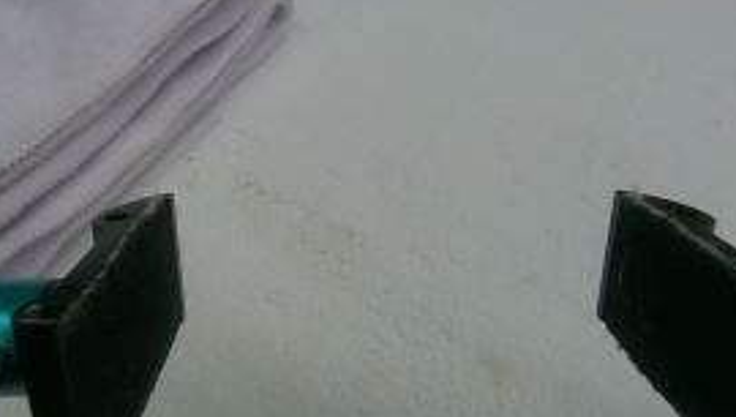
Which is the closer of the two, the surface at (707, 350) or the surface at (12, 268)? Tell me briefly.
The surface at (707, 350) is the nearer one.
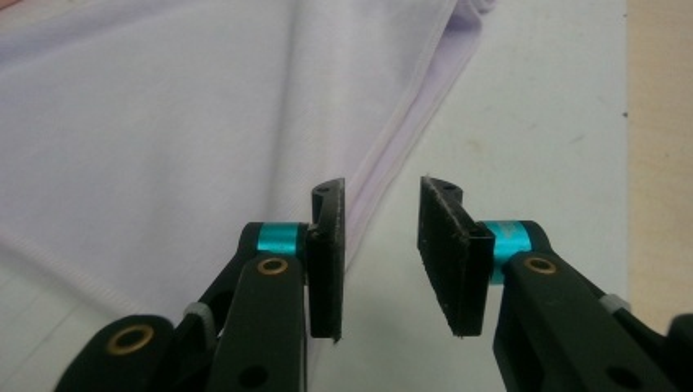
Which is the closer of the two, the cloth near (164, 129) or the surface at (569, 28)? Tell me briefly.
The cloth near (164, 129) is the nearer one.
